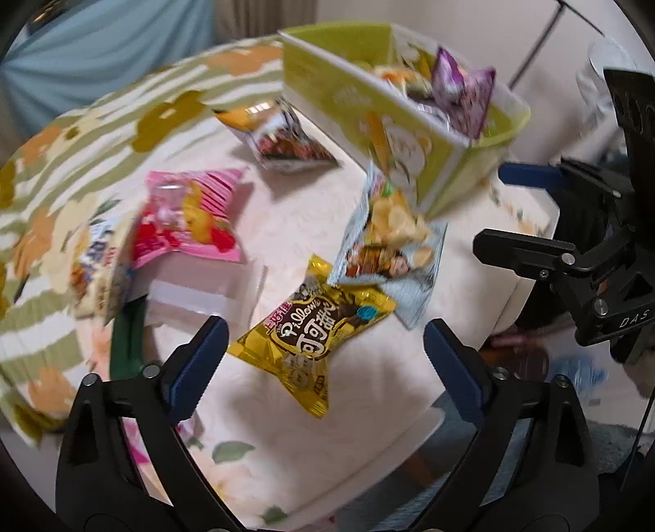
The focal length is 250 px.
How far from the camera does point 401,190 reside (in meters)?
0.260

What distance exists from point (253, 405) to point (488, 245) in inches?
8.13

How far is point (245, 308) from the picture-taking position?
0.205 meters

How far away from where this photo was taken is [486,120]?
12.30 inches

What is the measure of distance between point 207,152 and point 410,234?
0.274 metres

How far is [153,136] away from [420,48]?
682 mm

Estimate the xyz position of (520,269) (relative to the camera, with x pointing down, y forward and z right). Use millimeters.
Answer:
(8, 86, 84)

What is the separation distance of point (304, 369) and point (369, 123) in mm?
234

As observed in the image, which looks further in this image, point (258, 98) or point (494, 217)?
point (258, 98)

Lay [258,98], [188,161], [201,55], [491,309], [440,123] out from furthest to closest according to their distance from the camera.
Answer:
[201,55] → [258,98] → [188,161] → [491,309] → [440,123]

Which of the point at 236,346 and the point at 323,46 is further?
the point at 323,46

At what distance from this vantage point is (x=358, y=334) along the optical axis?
0.214 m

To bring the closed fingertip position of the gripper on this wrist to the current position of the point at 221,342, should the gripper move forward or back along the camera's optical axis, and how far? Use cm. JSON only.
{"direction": "back", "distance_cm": 3.2}

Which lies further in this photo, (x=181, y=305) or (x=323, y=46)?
(x=323, y=46)

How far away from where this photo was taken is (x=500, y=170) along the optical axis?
154mm

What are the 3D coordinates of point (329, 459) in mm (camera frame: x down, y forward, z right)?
(179, 160, 2)

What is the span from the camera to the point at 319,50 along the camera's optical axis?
0.710ft

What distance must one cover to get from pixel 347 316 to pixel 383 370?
0.225 ft

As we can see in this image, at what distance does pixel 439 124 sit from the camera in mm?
169

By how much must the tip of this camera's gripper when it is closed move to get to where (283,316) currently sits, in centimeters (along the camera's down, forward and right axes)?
(1.3, 4.3, -3.1)

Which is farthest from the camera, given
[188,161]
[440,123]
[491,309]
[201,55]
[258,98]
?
[201,55]

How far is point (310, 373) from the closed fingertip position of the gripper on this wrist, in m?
0.055

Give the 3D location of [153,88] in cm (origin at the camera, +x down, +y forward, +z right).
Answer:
(-59.2, 61.0, -63.2)

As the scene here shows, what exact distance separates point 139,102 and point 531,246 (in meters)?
1.034

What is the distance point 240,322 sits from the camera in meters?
0.195

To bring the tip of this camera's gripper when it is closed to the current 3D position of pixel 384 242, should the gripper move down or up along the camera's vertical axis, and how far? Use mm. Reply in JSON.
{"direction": "up", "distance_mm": 41}

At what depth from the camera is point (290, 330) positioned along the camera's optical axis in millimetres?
167
